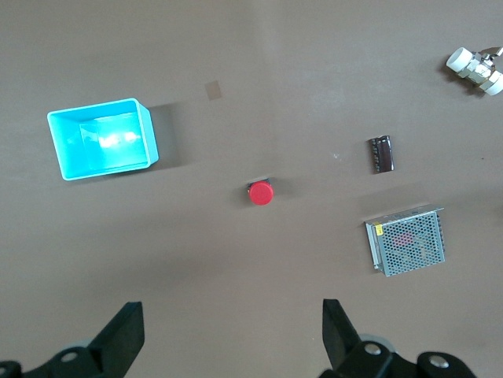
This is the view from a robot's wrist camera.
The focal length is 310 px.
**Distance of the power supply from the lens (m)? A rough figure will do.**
0.54

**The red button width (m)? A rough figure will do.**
0.04

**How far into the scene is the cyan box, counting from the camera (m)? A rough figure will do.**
0.55

